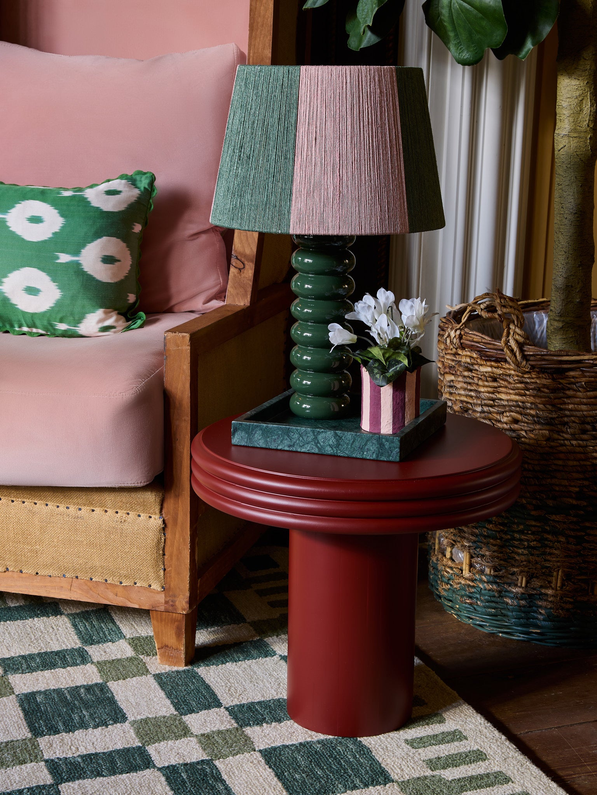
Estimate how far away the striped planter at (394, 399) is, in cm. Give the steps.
Edges: (363, 366), (363, 430)
Physical span ~ 9.5 cm
Span in pixels = 430 - 366 = 64 px
Focal length ~ 1910 px
Distance from the camera = focal length * physical span / span in pixels = 1910 * 9.5 / 64 = 283.5 cm
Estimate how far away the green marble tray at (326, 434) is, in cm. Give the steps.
Edges: (237, 418), (436, 431)
Physical span ~ 29.6 cm
Span in pixels = sqrt((436 - 237)**2 + (431 - 418)**2) = 199 px
Distance from the camera = focal length * physical span / span in pixels = 1910 * 29.6 / 199 = 284.1 cm
